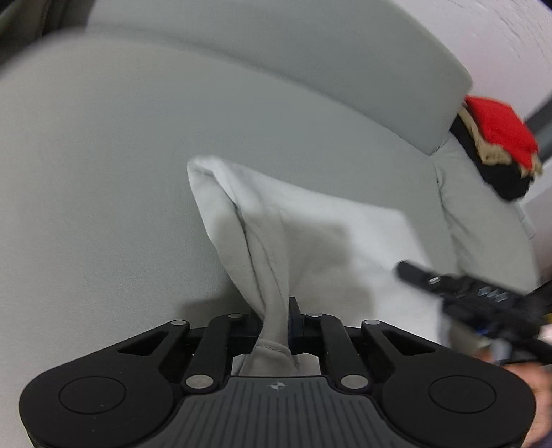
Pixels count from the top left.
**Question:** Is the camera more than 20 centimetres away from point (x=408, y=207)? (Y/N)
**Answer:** Y

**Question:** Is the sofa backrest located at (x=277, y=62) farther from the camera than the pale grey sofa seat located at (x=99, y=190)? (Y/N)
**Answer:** Y

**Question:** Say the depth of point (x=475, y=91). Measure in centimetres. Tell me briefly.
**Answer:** Estimated at 48.9 centimetres.

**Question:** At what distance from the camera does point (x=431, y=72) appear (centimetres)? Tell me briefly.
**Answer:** 39.8 centimetres, roughly.

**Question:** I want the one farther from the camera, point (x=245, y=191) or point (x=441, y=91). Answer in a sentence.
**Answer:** Point (x=441, y=91) is the farther one.

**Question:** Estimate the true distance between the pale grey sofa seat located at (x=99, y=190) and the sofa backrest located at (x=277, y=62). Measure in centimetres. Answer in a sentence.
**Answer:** It's about 36.5 centimetres.

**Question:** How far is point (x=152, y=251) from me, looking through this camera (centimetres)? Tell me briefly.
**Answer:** Somewhere near 16.8 centimetres.

